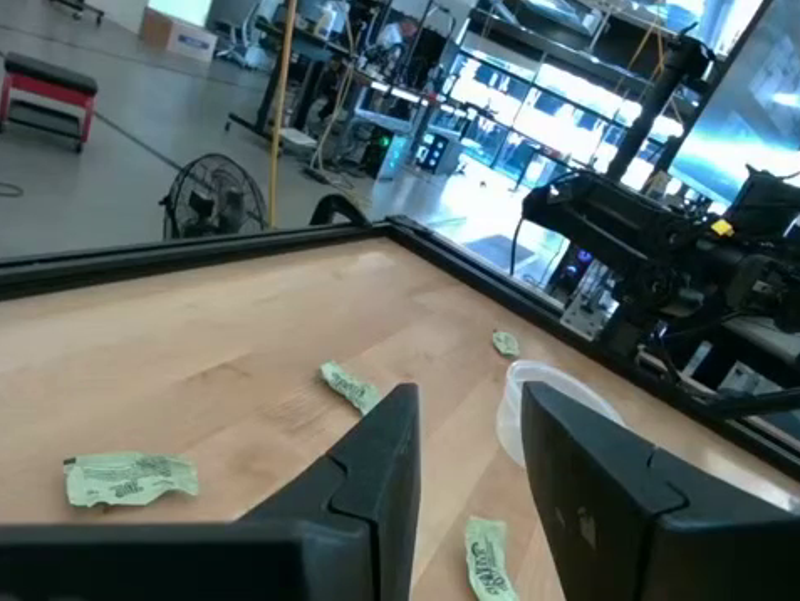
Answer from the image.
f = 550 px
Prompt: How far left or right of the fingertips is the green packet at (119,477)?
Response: 154 millimeters left to line up with the green packet at (119,477).

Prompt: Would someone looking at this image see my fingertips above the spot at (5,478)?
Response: Yes.

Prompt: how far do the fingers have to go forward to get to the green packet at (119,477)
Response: Around 119 millimeters to go.

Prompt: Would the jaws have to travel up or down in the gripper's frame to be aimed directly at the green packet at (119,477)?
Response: To aim directly at the green packet at (119,477), the end effector must shift, in its own frame, down.

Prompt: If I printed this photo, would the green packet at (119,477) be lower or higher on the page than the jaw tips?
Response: In the photo, the green packet at (119,477) appears lower than the jaw tips.

